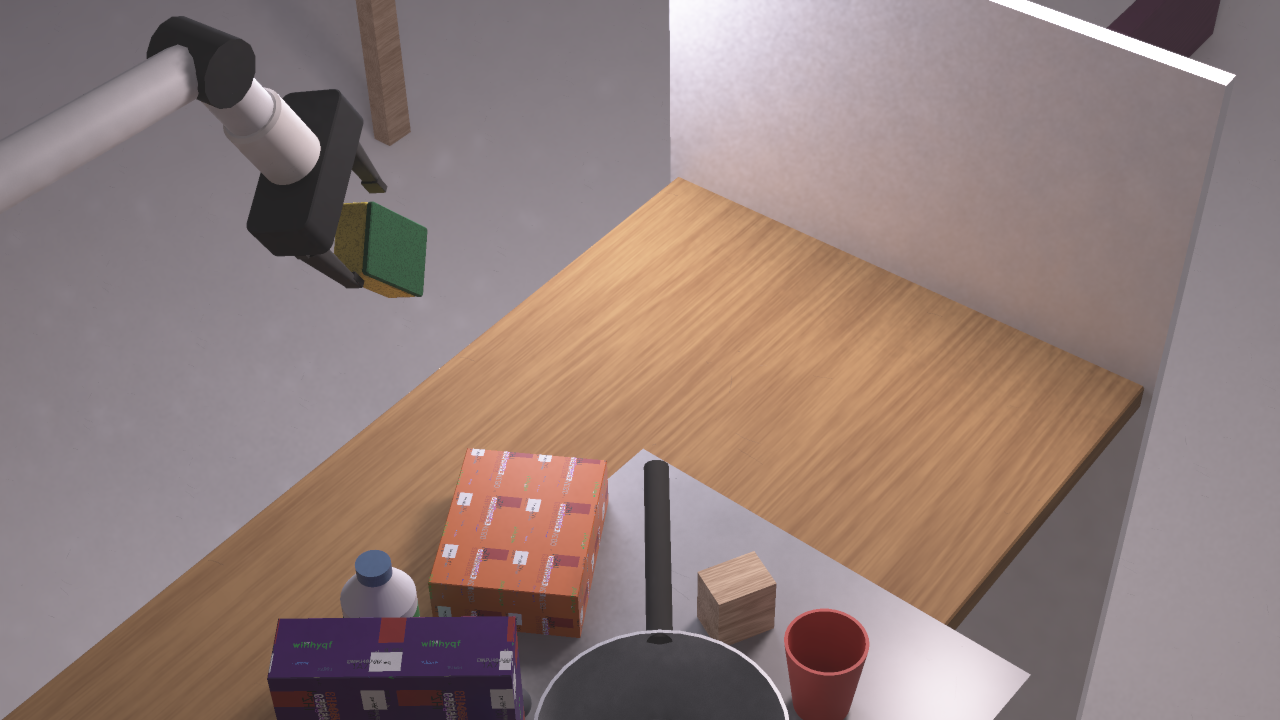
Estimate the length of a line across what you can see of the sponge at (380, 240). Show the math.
Physical size: about 7.7 cm
Edge pixels: (377, 293), (383, 206)
Size in pixels = sqrt((383 - 377)^2 + (293 - 206)^2) = 87 px
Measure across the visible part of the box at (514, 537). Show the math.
Physical size: about 13.9 cm
Edge pixels: (445, 525), (597, 552)
Size in pixels = sqrt((597 - 445)^2 + (552 - 525)^2) = 154 px
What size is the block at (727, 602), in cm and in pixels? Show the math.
Physical size: about 7.7 cm
Edge pixels: (697, 614), (775, 585)
Size in pixels = sqrt((775 - 697)^2 + (614 - 585)^2) = 83 px
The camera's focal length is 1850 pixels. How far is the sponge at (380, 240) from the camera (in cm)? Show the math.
Distance from the camera = focal length * physical size / size in pixels = 1850 * 7.7 / 87 = 163.7 cm
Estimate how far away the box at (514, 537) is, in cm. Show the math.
Distance from the camera = focal length * physical size / size in pixels = 1850 * 13.9 / 154 = 167.0 cm
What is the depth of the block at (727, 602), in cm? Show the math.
Distance from the camera = focal length * physical size / size in pixels = 1850 * 7.7 / 83 = 171.6 cm
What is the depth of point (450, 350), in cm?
321.2
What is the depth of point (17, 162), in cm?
124.0
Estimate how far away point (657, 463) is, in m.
1.602
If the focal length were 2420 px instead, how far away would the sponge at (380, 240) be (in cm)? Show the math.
Distance from the camera = focal length * physical size / size in pixels = 2420 * 7.7 / 87 = 214.2 cm
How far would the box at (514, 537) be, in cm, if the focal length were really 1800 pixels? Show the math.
Distance from the camera = focal length * physical size / size in pixels = 1800 * 13.9 / 154 = 162.5 cm
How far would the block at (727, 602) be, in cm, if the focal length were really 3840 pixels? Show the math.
Distance from the camera = focal length * physical size / size in pixels = 3840 * 7.7 / 83 = 356.2 cm
